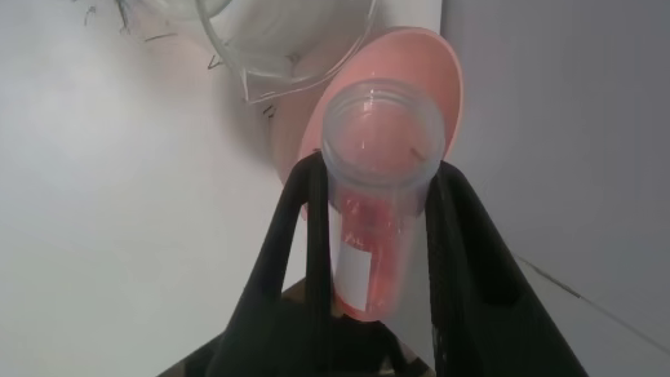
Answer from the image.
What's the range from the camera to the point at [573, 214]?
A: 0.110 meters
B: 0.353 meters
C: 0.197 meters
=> B
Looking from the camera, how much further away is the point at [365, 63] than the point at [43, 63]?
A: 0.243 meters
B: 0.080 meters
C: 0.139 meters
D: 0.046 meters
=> B
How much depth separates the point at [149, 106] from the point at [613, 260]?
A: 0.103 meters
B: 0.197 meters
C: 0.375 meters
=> A
